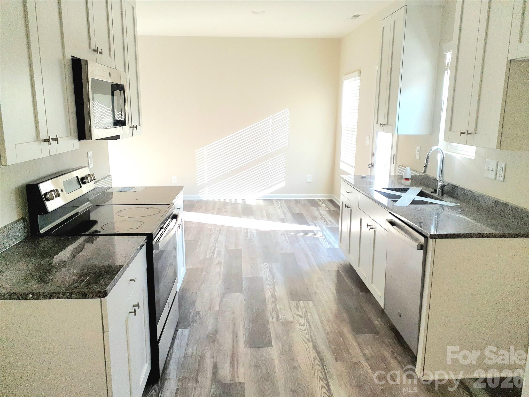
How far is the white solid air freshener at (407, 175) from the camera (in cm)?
385.0
